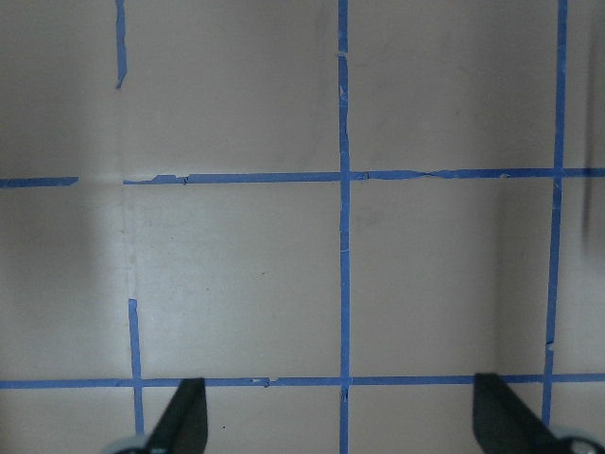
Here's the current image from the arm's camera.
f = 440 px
How far into the scene is the spot at pixel (151, 256), counting from the camera, in metres? Approximately 0.500 m.
distance camera the spot at pixel (137, 439)
Give it in metres. About 0.523 m.
How far off is the spot at pixel (542, 39) from whoever took this picture, in metres? Close to 0.471 m.
Determine the distance from the spot at pixel (542, 39) to the spot at pixel (151, 256). Give it in metres. Roughly 0.495 m.
